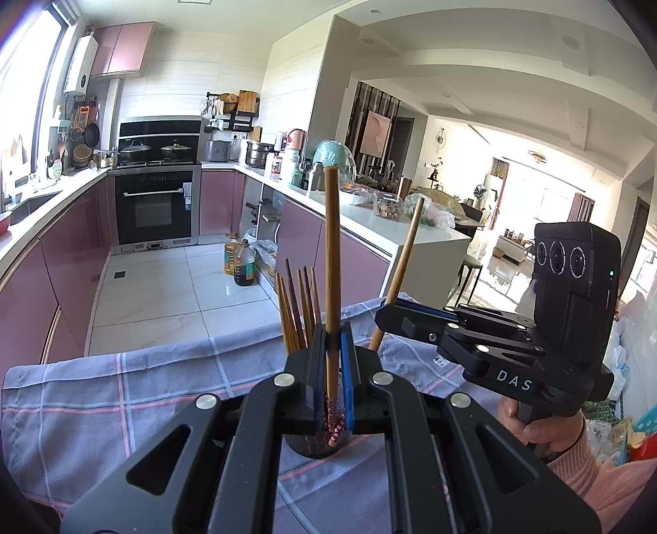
Answer this for the image: the chopstick holder at pixel <311, 446> closer to the camera than pixel <496, 276>?
yes
What's the distance from my viewpoint to pixel <242, 100> in feet? Number only.
7.1
Pixel <386, 345> and pixel <230, 174>: which one is nearer to the camera?
pixel <386, 345>
